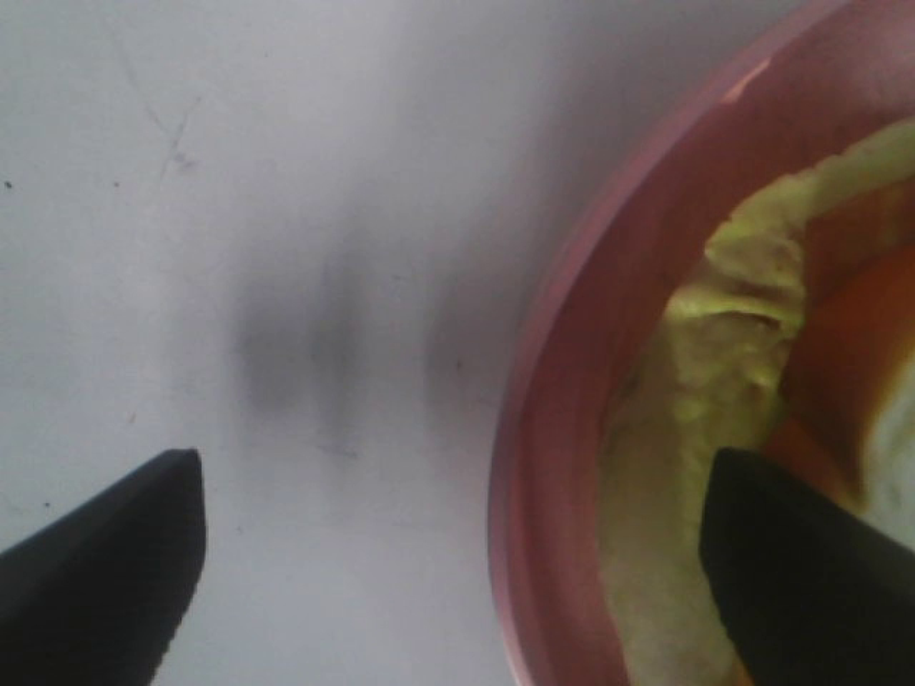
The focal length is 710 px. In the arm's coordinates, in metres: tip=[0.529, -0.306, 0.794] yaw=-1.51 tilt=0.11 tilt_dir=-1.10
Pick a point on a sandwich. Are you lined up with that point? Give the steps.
Sandwich: at (715, 356)
Spot straight below the gripper: (437, 400)
Offset right in the picture ≈ 0.051 m
Offset up in the picture ≈ 0.018 m
Picture right, in the arm's axes = (cos(yaw), sin(yaw)) = (cos(-1.51), sin(-1.51)) = (0.061, -0.998)
Picture up, in the arm's axes = (-sin(yaw), cos(yaw)) = (0.998, 0.061)
Move = offset right × picture right + offset up × picture up = 0.051 × (0.061, -0.998) + 0.018 × (0.998, 0.061) = (0.021, -0.050) m
New position = tip + move = (0.529, -0.306) + (0.021, -0.050) = (0.550, -0.356) m
Distance to move = √(0.021² + (-0.050)²) = 0.054 m
Lined up (within 0.02 m)? 0.054 ≥ 0.02, so no
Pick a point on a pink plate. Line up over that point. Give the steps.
Pink plate: at (574, 372)
Spot straight below the gripper: (437, 400)
Offset right in the picture ≈ 0.027 m
Offset up in the picture ≈ 0.011 m
Picture right, in the arm's axes = (cos(yaw), sin(yaw)) = (cos(-1.51), sin(-1.51)) = (0.061, -0.998)
Picture up, in the arm's axes = (-sin(yaw), cos(yaw)) = (0.998, 0.061)
Move = offset right × picture right + offset up × picture up = 0.027 × (0.061, -0.998) + 0.011 × (0.998, 0.061) = (0.013, -0.026) m
New position = tip + move = (0.529, -0.306) + (0.013, -0.026) = (0.542, -0.332) m
Distance to move = √(0.013² + (-0.026)²) = 0.029 m
Already lined up (within 0.02 m)? 0.029 ≥ 0.02, so no
